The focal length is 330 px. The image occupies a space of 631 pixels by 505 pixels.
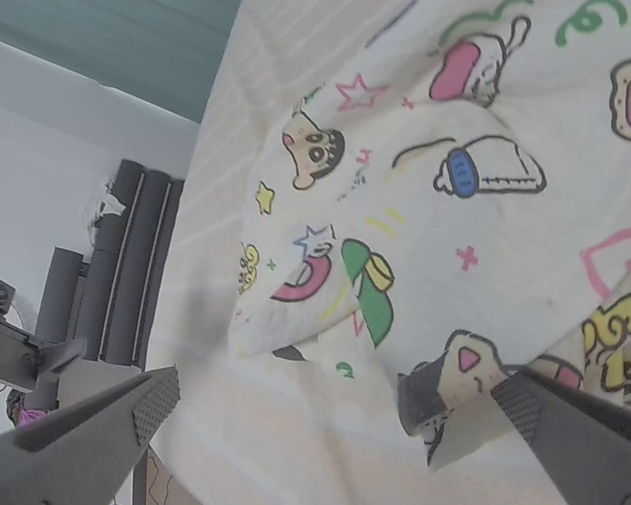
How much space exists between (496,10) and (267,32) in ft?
1.76

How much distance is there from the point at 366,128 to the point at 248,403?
221mm

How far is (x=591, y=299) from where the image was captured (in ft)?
0.22

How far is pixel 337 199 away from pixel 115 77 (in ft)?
7.49

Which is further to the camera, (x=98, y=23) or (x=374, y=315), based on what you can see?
(x=98, y=23)

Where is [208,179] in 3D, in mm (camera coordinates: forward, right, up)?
(525, -176, 116)

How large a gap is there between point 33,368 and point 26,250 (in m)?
1.93

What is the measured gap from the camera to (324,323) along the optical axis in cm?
16.1

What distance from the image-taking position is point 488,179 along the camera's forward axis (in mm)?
93

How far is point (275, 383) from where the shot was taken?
0.767 feet

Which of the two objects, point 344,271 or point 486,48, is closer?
point 486,48

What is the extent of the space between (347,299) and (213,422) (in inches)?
9.20

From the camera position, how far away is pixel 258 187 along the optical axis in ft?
0.73

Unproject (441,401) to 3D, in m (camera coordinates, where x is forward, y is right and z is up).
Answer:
(0.090, 0.036, -0.043)

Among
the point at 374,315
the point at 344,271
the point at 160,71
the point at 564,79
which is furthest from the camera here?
the point at 160,71

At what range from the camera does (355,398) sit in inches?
6.79

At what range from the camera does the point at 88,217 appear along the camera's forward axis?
175.6 cm

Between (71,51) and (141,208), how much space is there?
106.3 cm

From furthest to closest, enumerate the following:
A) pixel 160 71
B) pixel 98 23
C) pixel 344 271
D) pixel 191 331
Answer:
1. pixel 160 71
2. pixel 98 23
3. pixel 191 331
4. pixel 344 271

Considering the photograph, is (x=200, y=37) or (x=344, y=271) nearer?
(x=344, y=271)

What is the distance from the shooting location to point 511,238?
3.32 inches

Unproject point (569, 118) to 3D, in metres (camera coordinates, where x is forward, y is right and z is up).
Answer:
(0.077, 0.074, 0.037)

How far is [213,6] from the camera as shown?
53.95 inches
